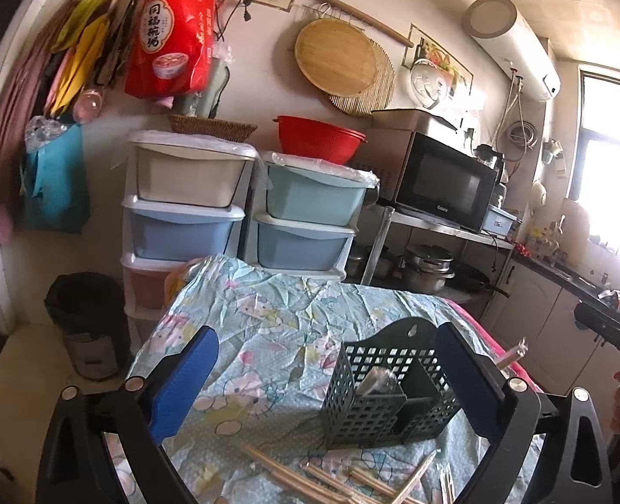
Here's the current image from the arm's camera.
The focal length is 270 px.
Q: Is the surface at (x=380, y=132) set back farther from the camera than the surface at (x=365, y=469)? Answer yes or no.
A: yes
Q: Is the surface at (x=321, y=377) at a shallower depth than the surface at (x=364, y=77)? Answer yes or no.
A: yes
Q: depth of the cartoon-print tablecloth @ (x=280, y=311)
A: about 52.6 centimetres
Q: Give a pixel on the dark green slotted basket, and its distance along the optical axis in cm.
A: (x=392, y=397), 23.5 centimetres
